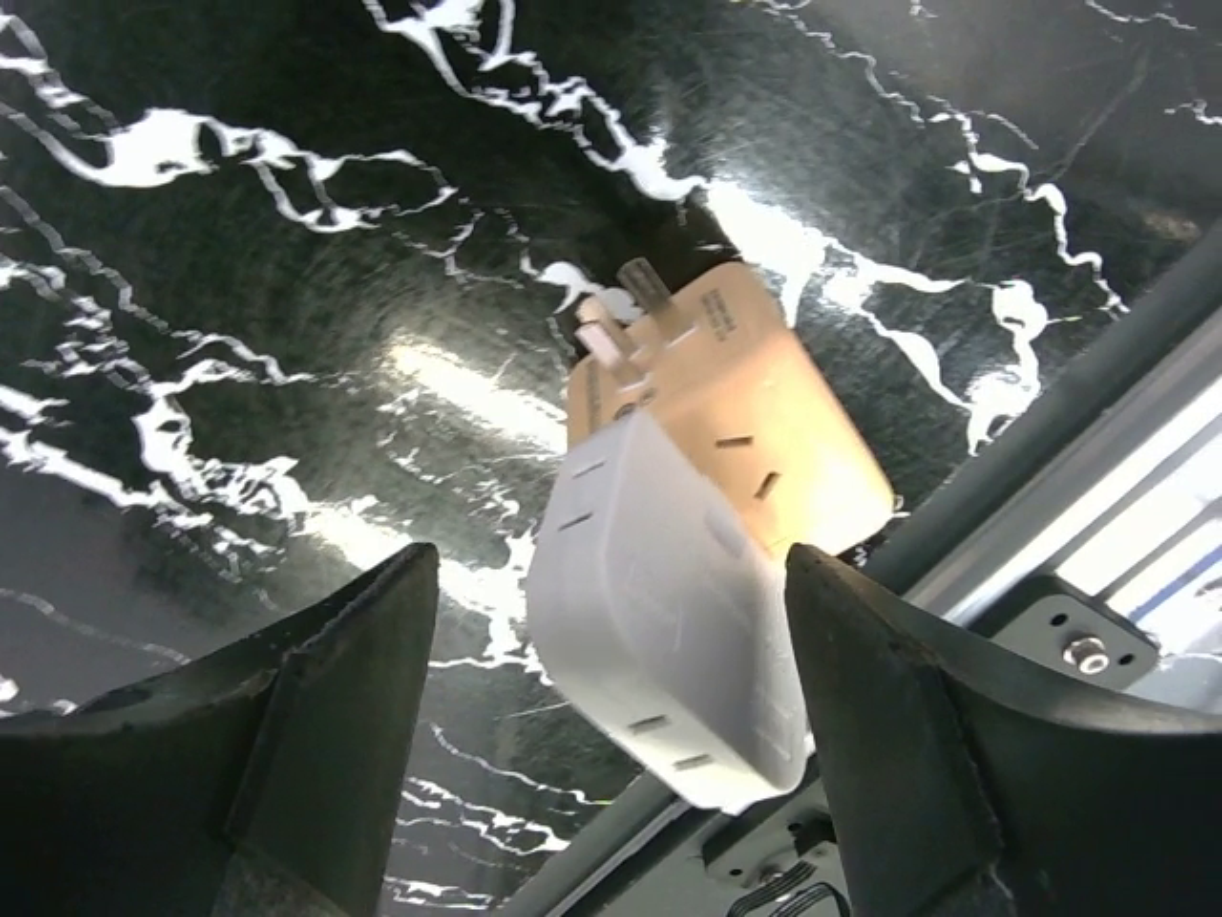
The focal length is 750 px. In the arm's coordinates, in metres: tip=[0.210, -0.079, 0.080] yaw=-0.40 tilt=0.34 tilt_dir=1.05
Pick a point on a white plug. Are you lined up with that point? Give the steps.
White plug: at (655, 600)
Where the gripper would land: (609, 563)
Offset right in the picture ~ 0.006 m
Offset up in the picture ~ 0.016 m (as if seen from straight overhead; perspective puts the point's pixel below the landing spot)
Picture right, in the arm's axes = (cos(yaw), sin(yaw)) = (cos(-0.40), sin(-0.40)) = (0.921, -0.389)
Picture up, in the arm's axes = (-sin(yaw), cos(yaw)) = (0.389, 0.921)
Move = offset right * picture right + offset up * picture up = 0.006 * (0.921, -0.389) + 0.016 * (0.389, 0.921) = (0.012, 0.012) m
Target = tip + move = (0.210, -0.079) + (0.012, 0.012) = (0.222, -0.067) m
Length of the move = sqrt(0.012**2 + 0.012**2) = 0.017 m
Lined up (within 0.02 m)? 0.017 < 0.02, so yes
